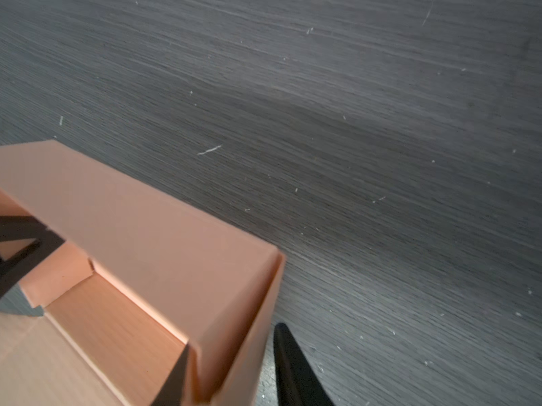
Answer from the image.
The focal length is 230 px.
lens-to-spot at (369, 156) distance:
7.1 inches.
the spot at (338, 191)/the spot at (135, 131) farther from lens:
The spot at (135, 131).
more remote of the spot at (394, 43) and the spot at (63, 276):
The spot at (394, 43).
